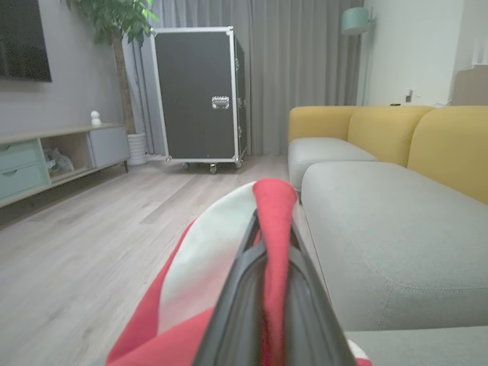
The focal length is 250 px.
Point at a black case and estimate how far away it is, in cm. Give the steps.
Position in the image: (196, 93)
Endpoints: (196, 27), (203, 163)
Size in pixels = √((203 - 196)² + (163 - 27)²) = 136 px
Real size ≈ 116.5 cm
Depth = focal length · real size / size in pixels = 250 · 116.5 / 136 = 214.2 cm
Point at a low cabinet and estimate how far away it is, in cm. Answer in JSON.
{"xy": [5, 168], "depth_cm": 133.9}
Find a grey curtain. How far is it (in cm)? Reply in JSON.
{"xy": [295, 66], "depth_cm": 318.1}
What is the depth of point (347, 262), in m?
0.620
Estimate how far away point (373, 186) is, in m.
0.947
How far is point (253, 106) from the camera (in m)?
3.329
